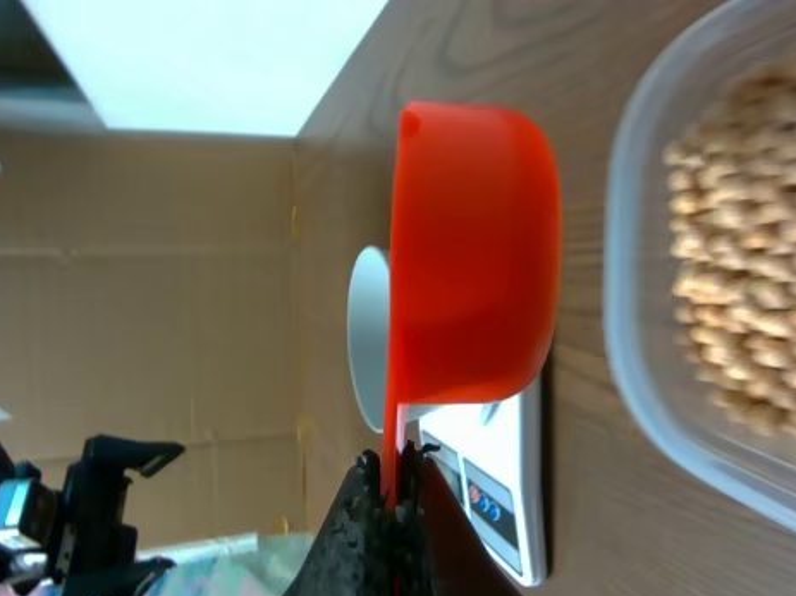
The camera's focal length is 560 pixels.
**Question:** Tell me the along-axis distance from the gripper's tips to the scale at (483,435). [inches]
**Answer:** 8.6 in

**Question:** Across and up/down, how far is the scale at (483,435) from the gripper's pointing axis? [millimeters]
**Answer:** Right 66 mm and down 151 mm

